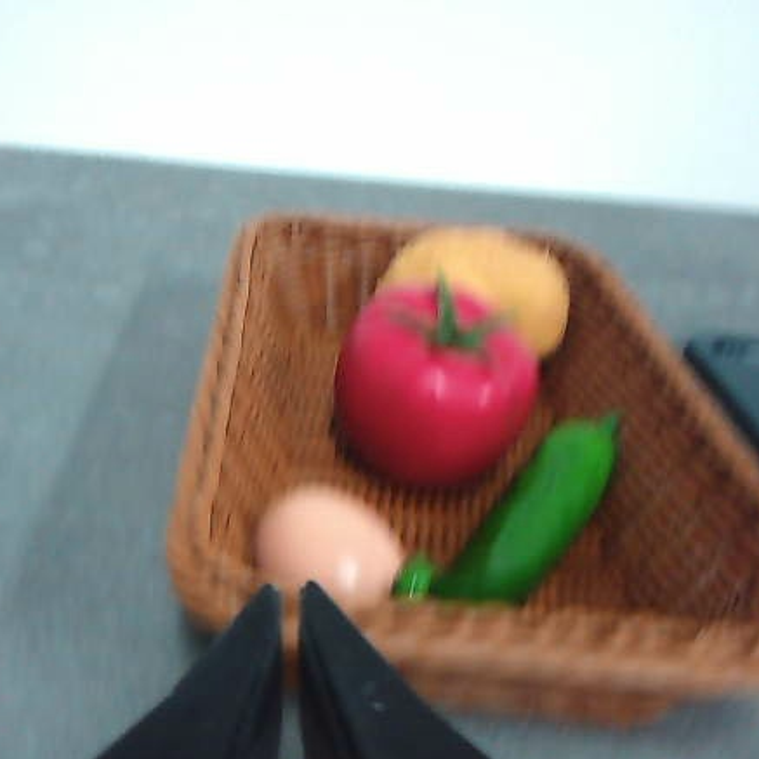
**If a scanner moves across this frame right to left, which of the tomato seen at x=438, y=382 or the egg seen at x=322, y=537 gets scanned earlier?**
the tomato

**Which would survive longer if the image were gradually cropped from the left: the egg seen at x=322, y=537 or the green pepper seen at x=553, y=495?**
the green pepper

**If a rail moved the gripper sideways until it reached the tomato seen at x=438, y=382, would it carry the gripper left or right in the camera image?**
right

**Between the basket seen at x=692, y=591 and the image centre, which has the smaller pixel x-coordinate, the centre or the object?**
the centre

